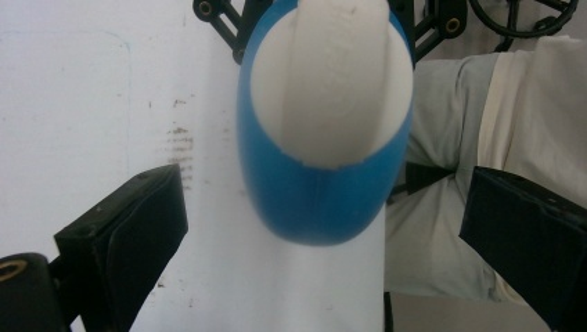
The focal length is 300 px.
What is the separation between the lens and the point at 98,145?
35.2 cm

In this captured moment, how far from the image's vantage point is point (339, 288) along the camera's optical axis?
1.123ft

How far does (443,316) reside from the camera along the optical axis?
3.125 feet

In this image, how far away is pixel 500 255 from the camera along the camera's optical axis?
7.8 centimetres

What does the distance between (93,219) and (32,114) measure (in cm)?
40.1

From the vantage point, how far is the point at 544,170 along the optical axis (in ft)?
1.232

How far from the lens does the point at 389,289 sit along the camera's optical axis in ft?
1.587

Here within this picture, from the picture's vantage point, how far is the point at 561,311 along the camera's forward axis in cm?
6.3

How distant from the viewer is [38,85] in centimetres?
35.5

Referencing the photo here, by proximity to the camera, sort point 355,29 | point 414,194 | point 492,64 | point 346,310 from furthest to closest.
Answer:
point 414,194 → point 492,64 → point 346,310 → point 355,29

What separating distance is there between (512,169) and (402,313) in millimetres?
722

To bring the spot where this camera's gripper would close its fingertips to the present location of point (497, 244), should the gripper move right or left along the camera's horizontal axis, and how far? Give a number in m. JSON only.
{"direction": "right", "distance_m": 0.044}

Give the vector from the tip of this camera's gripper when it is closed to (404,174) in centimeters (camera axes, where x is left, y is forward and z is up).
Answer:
(-20.2, 45.8, -0.9)

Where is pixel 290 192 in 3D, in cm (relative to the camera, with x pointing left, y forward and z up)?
(0.1, 8.3, -0.7)

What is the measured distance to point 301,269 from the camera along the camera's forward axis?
0.344 meters

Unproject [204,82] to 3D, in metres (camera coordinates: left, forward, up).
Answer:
(0.105, 0.351, 0.098)

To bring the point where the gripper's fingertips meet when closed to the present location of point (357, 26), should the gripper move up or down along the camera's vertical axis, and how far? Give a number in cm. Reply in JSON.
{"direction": "up", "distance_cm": 3.5}

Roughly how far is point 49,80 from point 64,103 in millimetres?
33

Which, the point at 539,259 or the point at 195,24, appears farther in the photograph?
the point at 195,24

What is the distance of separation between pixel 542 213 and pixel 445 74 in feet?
1.530

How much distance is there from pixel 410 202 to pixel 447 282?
13.4 cm

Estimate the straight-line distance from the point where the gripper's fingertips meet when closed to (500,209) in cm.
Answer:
5.7

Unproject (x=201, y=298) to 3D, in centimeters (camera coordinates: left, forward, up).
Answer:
(10.6, 34.5, -15.2)

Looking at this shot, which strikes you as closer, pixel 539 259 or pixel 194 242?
pixel 539 259

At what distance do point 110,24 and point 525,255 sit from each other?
43.7 centimetres

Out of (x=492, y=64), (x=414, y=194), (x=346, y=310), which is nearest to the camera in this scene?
(x=346, y=310)

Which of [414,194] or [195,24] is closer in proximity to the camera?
[195,24]
